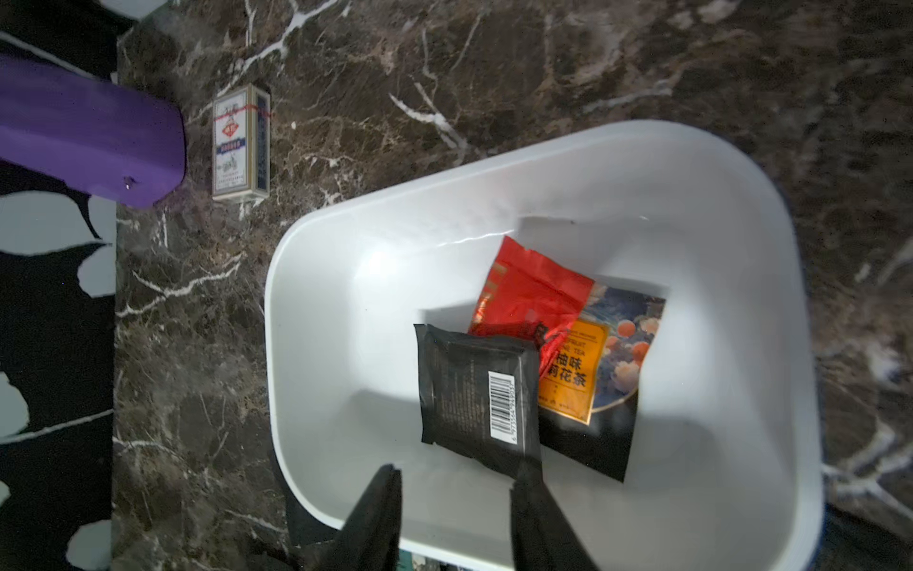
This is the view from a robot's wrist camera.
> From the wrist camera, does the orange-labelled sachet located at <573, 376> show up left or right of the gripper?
Right.
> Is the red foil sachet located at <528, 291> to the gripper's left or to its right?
Right.
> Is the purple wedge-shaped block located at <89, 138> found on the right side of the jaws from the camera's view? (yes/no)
No.
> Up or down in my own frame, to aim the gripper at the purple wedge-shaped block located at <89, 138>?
Up.
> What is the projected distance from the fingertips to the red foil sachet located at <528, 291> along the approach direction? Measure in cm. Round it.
9 cm.
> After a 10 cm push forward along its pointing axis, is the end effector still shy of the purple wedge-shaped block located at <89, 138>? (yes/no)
Yes.
